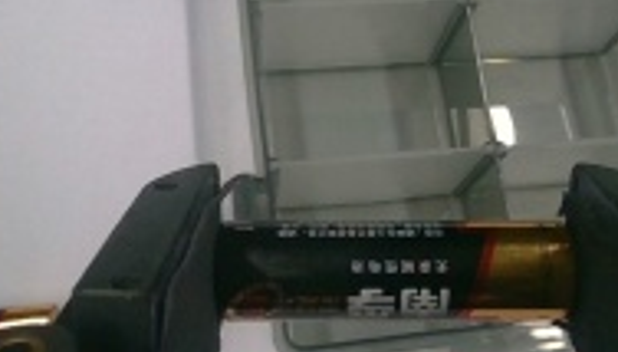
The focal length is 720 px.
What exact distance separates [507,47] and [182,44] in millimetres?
112

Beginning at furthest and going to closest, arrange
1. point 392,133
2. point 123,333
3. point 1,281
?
point 392,133
point 1,281
point 123,333

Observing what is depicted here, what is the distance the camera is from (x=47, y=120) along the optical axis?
236mm

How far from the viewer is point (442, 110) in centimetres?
24.4

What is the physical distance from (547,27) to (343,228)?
174mm

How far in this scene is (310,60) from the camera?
240 mm

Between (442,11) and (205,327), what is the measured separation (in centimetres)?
15.9

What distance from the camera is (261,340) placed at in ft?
0.72

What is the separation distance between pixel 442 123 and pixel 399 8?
48 mm

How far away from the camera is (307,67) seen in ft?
0.80

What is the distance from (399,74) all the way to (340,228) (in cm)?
17.0

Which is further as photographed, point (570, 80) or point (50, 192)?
point (570, 80)

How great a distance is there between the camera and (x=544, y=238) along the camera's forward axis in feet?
0.28

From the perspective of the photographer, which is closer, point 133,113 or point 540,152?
point 540,152

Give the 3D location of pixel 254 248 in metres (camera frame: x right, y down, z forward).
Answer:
(-0.006, 0.009, 0.085)

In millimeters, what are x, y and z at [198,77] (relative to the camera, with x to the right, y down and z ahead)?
(-37, -34, 244)

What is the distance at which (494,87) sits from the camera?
0.818 feet

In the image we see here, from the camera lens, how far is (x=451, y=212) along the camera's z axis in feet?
0.76

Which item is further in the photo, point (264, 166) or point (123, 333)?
point (264, 166)

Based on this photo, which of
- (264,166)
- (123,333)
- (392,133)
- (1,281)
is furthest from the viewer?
(392,133)

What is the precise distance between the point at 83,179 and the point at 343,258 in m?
0.17

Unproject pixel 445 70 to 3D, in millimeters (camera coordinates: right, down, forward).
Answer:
(46, -36, 240)

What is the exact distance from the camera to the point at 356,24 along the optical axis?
21.9 centimetres
